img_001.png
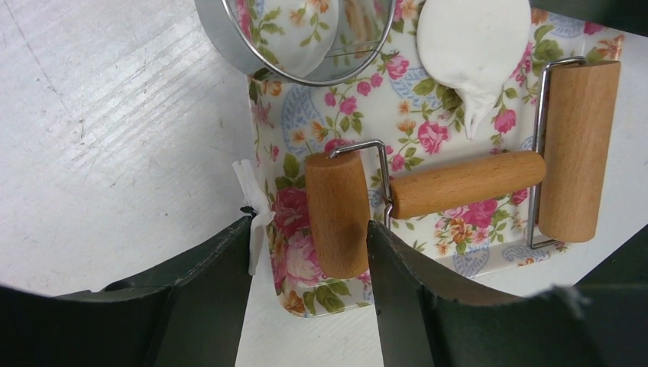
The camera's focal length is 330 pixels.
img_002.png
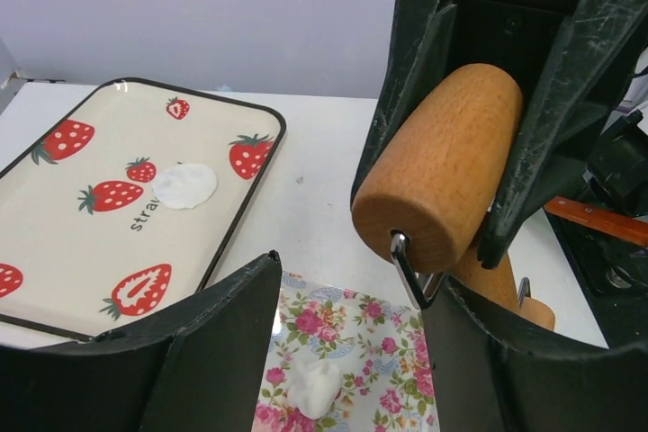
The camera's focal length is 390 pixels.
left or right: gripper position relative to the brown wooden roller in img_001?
left
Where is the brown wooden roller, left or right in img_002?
right
